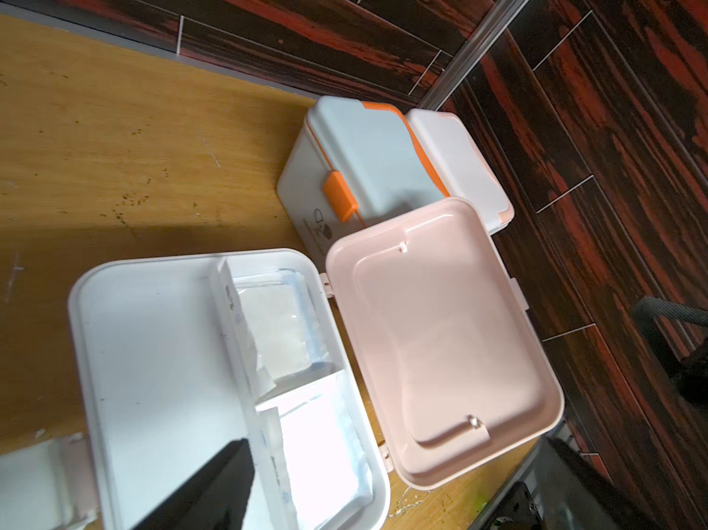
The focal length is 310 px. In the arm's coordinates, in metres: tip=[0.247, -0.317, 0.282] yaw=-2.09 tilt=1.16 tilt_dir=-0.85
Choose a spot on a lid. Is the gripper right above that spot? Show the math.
Lid: pixel (465, 392)
Going straight down, the gripper lands at: (205, 483)
Offset right in the picture ≈ 0.175 m
Offset up in the picture ≈ 0.068 m
Picture right, in the arm's axes = (cos(yaw), sin(yaw)) = (cos(-2.09), sin(-2.09)) = (-0.496, -0.868)
Picture up, in the arm's axes = (-sin(yaw), cos(yaw)) = (0.868, -0.496)
Move = offset right * picture right + offset up * picture up = 0.175 * (-0.496, -0.868) + 0.068 * (0.868, -0.496) = (-0.028, -0.186) m
New position = tip + move = (0.247, -0.317) + (-0.028, -0.186) = (0.219, -0.503) m
Distance to move = sqrt((-0.028)^2 + (-0.186)^2) = 0.188 m
Lined up (within 0.02 m)? 0.188 >= 0.02, so no
